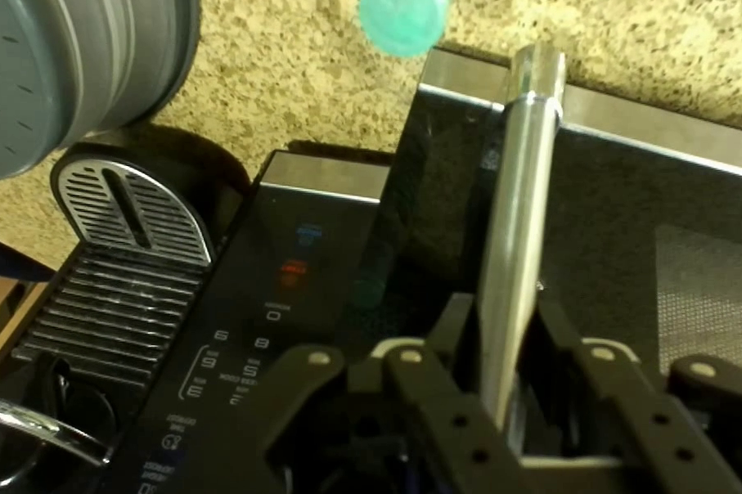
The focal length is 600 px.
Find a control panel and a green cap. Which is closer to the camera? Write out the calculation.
Control panel: at (272, 305), depth ≈ 26.6 cm
Green cap: at (404, 13), depth ≈ 15.3 cm
Compare the depths: 15.3 < 26.6
Closer to the camera: green cap
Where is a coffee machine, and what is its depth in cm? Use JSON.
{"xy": [110, 305], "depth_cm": 36.2}
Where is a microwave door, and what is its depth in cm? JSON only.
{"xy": [599, 174], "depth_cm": 21.4}
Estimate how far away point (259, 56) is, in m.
0.311
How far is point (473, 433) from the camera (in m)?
0.095
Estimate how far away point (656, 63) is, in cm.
26.6
